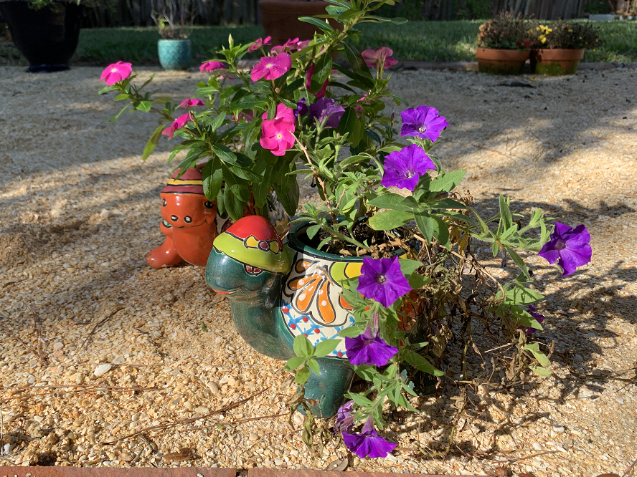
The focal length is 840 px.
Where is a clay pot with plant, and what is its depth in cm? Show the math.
Pixel: (561, 46)
Opposite edges: (531, 62), (596, 28)
Span in pixels = √((596 − 531)² + (62 − 28)²) = 73 px
Real span ≈ 22.9 cm
Distance from the camera = focal length × real span ÷ span in pixels = 840 × 22.9 ÷ 73 = 263.5 cm
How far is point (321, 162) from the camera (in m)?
1.158
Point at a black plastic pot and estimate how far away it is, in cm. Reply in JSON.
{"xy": [44, 33], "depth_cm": 275.2}
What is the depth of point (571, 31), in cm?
261.7
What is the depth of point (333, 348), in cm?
109.7
